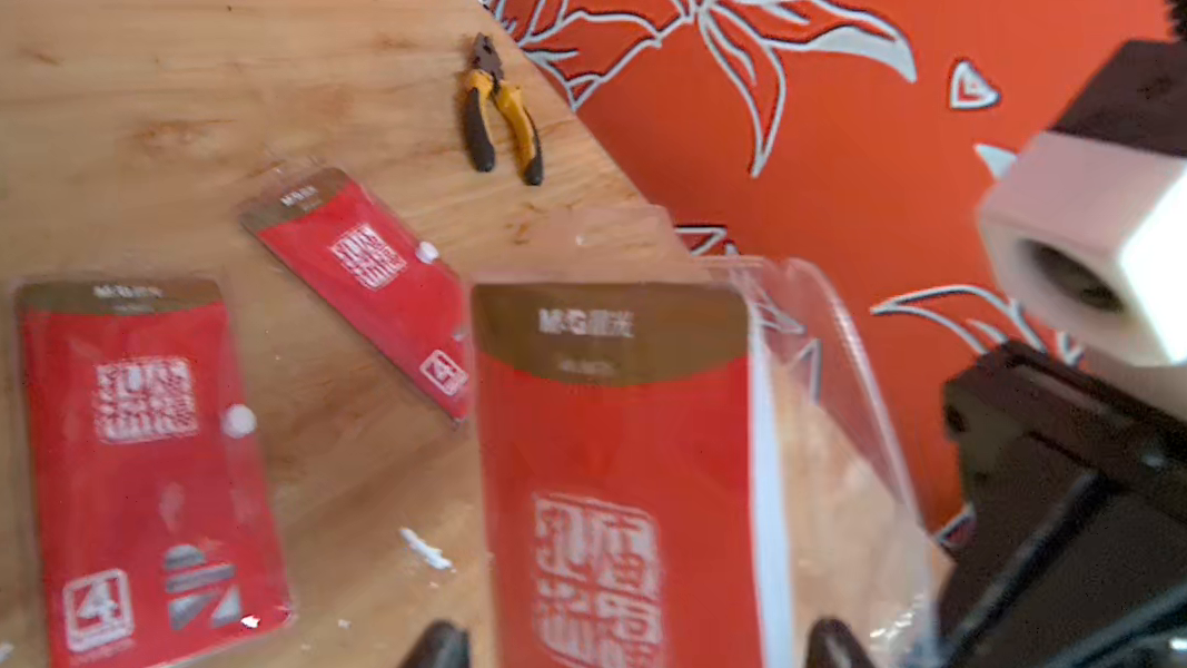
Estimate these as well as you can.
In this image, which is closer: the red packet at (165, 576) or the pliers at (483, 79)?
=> The red packet.
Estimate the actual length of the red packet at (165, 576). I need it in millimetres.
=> 160 mm.
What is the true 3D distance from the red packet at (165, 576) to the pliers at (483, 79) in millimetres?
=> 419 mm.
